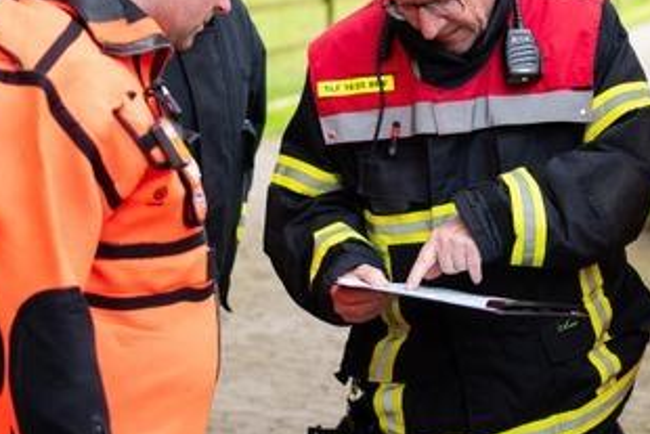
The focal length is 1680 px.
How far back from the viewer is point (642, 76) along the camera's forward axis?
3595 mm

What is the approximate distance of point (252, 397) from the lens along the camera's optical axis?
744 centimetres

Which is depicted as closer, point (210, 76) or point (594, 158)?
point (594, 158)

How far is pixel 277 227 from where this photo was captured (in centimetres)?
374

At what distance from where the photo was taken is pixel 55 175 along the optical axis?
2671 mm

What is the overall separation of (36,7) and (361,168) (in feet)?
3.34

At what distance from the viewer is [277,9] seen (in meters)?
17.3

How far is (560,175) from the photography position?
11.3 feet

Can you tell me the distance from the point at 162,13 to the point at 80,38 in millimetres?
225

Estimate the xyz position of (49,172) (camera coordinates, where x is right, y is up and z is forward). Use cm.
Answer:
(-43, 7, 266)

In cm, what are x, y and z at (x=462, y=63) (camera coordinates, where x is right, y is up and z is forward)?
(29, 32, 353)

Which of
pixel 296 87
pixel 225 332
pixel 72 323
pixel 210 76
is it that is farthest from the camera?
pixel 296 87

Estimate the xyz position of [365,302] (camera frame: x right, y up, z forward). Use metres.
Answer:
(0.09, -0.18, 3.51)

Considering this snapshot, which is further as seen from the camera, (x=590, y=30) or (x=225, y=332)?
(x=225, y=332)

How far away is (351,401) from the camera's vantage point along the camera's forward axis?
3.85 metres

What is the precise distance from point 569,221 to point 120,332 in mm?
1010

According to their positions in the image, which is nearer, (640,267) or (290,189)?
(290,189)

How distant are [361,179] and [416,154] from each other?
0.14 m

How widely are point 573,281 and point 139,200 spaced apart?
3.74ft

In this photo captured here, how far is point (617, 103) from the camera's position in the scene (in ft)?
11.5

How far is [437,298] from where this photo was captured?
3.22m

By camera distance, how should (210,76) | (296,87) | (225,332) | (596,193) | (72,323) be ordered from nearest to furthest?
(72,323)
(596,193)
(210,76)
(225,332)
(296,87)

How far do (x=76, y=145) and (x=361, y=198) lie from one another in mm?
1112
